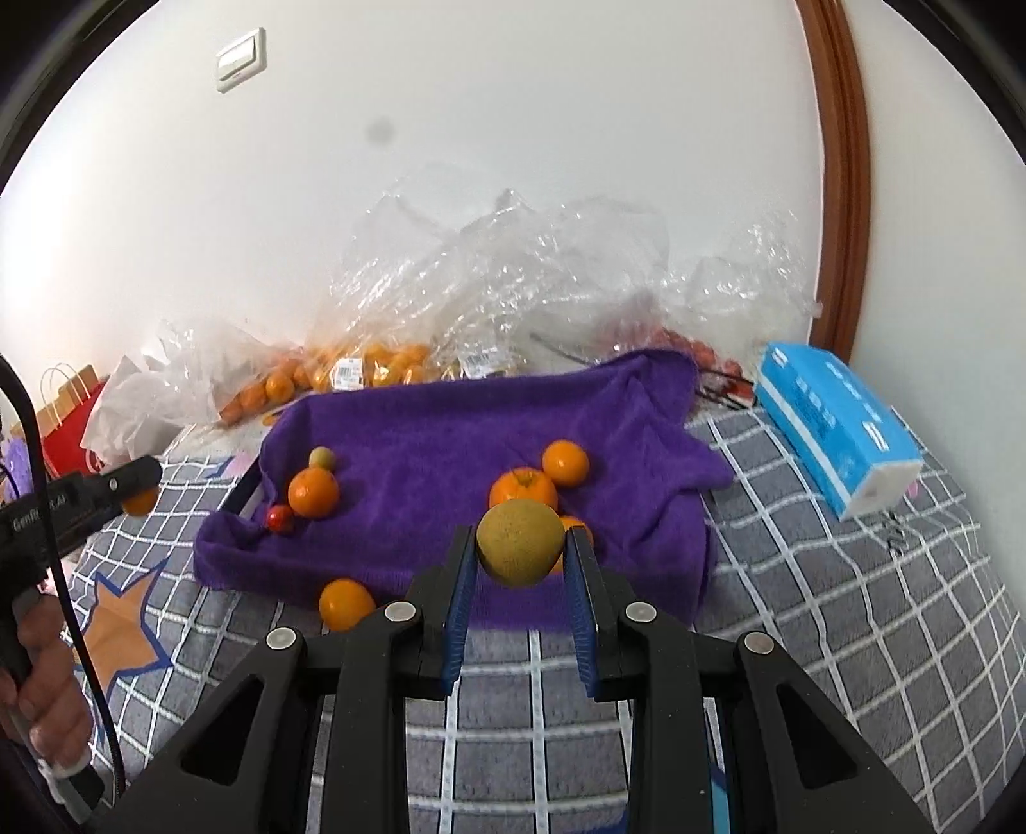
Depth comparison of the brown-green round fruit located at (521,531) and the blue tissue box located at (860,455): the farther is the blue tissue box.
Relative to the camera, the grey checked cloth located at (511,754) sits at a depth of 14 cm.
